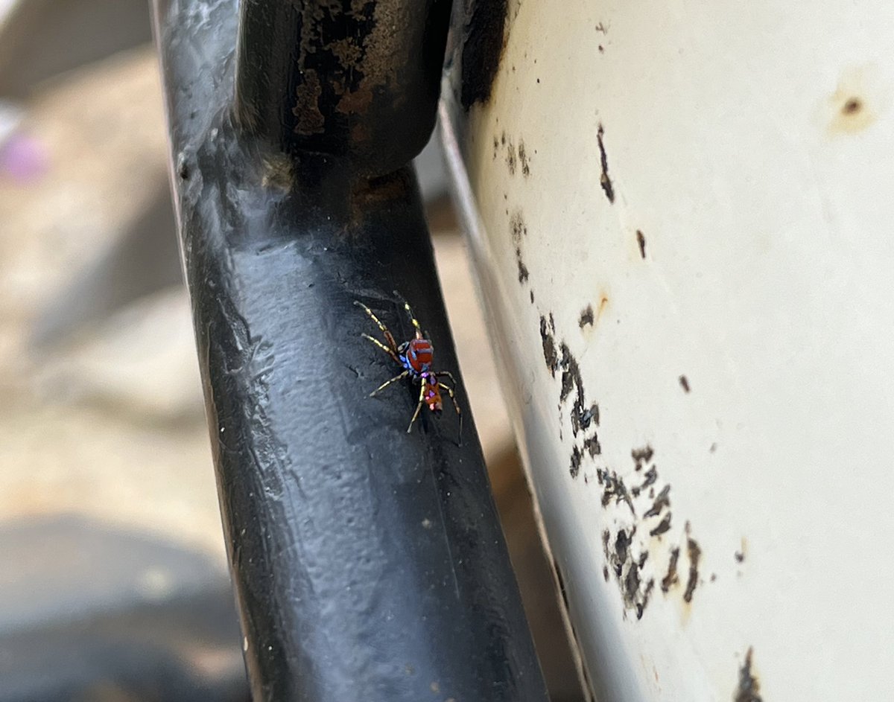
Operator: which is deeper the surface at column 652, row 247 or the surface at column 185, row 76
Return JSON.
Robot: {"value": "surface at column 185, row 76"}
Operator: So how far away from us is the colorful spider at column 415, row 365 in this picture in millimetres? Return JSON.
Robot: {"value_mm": 98}
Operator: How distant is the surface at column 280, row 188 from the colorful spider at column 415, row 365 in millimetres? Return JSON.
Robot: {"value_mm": 17}
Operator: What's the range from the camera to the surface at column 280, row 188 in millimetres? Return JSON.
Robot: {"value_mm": 100}
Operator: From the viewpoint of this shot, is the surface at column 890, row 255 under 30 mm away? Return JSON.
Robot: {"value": false}
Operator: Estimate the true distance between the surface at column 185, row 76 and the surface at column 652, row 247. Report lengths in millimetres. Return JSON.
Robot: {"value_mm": 47}
